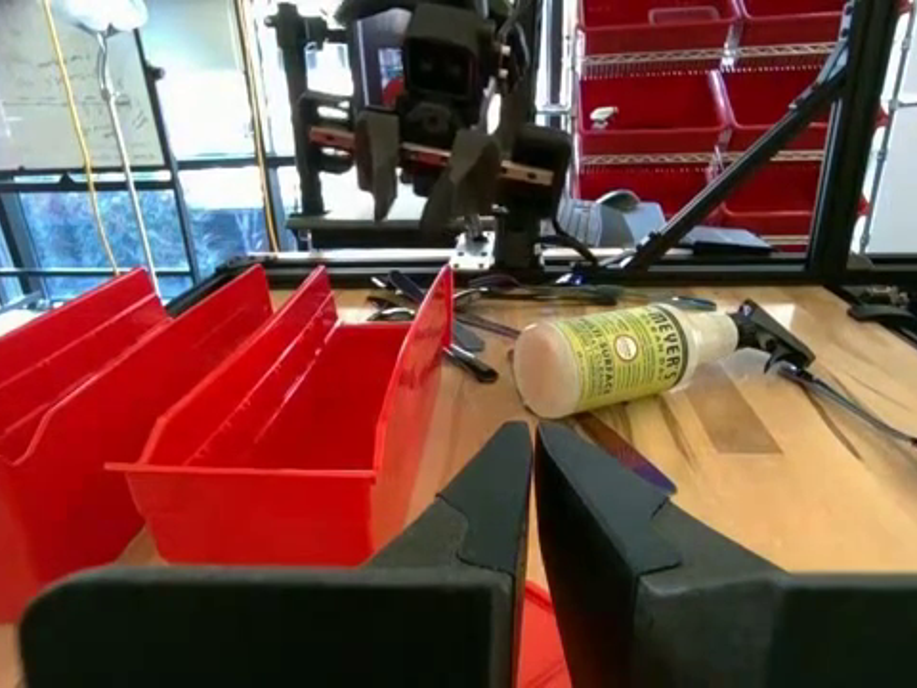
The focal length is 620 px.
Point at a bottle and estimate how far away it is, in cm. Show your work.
Location: (602, 360)
Opposite edges: (619, 313), (636, 397)
Size in pixels = sqrt((636 - 619)^2 + (397 - 313)^2) = 86 px
Physical size: about 6.4 cm
Depth = focal length * physical size / size in pixels = 620 * 6.4 / 86 = 46.1 cm
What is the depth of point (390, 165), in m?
0.407
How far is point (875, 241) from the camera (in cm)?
282.4
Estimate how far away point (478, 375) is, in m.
0.536
